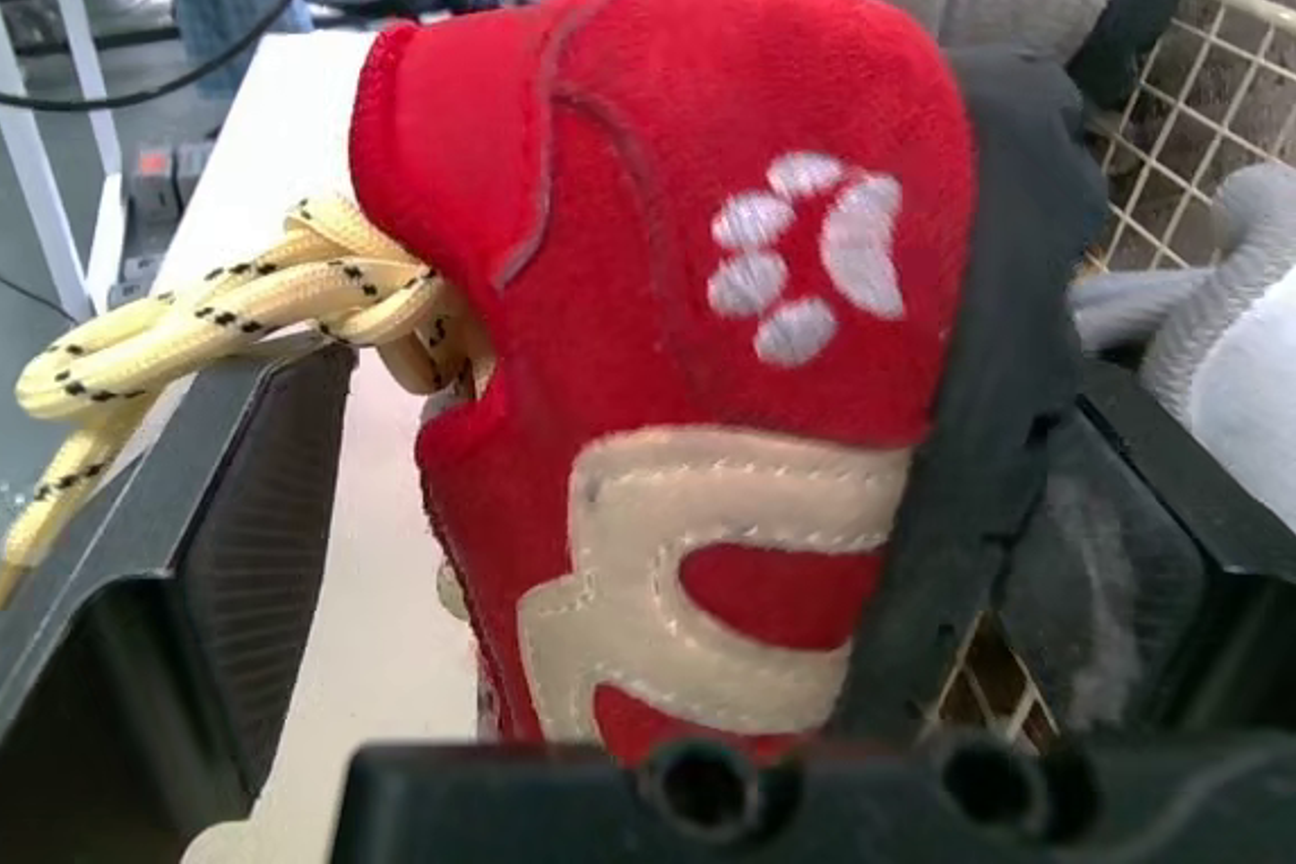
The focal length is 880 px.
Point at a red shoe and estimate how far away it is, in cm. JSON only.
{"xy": [690, 191], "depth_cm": 6.8}
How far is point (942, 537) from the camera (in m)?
0.07
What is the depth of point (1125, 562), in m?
0.07
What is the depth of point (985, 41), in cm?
16.8
